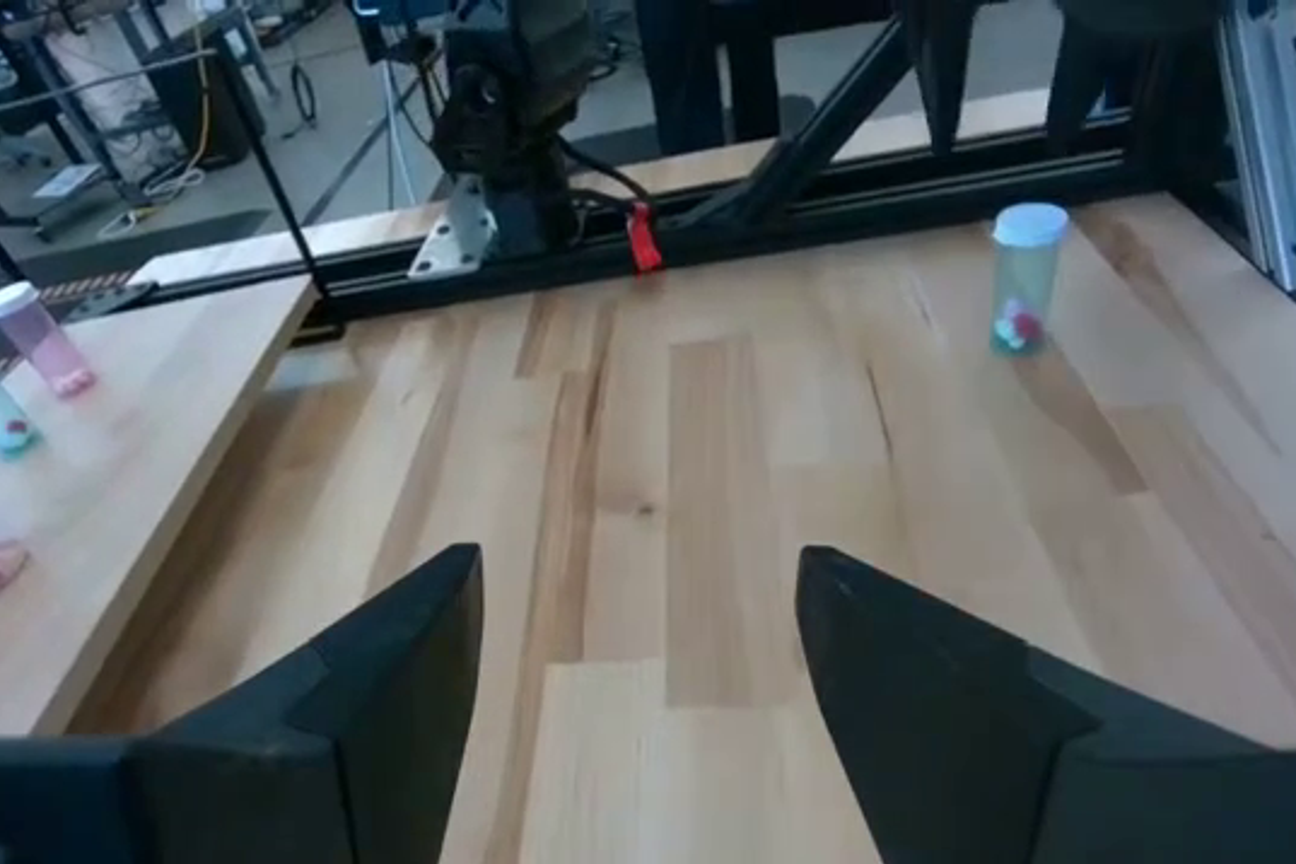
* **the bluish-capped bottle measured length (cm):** 6.6
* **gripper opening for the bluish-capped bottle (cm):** 2.5
